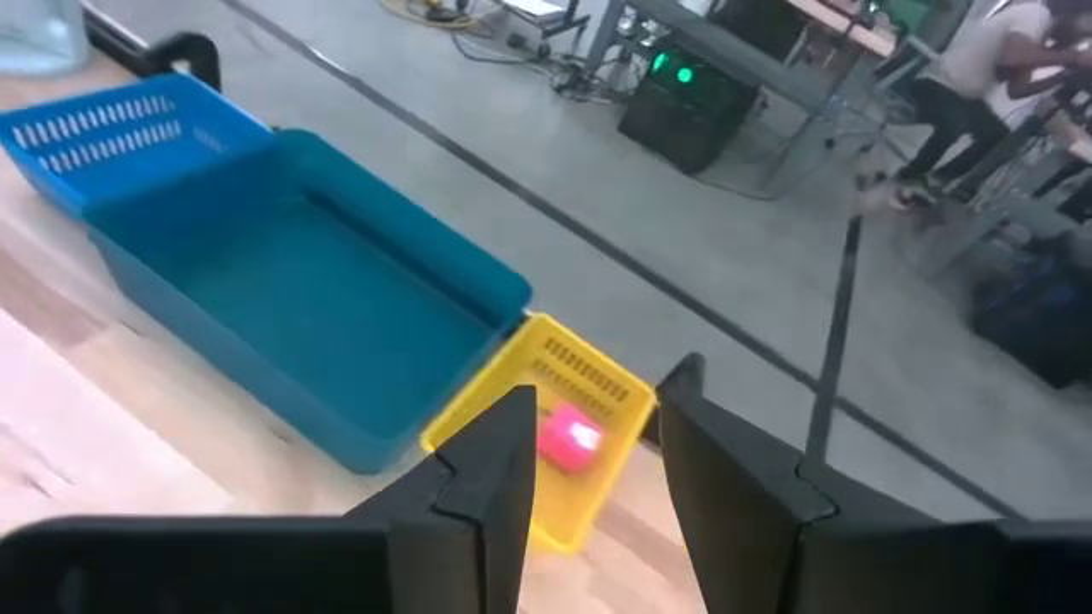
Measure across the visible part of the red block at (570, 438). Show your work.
Actual size ~ 4.4 cm
Edges: (552, 465), (586, 415)
Size in pixels = sqrt((586 - 552)**2 + (465 - 415)**2) = 60 px
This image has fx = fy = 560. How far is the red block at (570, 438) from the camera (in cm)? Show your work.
Distance = focal length * actual size / size in pixels = 560 * 4.4 / 60 = 41.1 cm
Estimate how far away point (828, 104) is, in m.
2.484
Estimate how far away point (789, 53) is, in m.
2.493
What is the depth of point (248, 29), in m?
2.171
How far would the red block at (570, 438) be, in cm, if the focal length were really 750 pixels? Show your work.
Distance = focal length * actual size / size in pixels = 750 * 4.4 / 60 = 55.0 cm
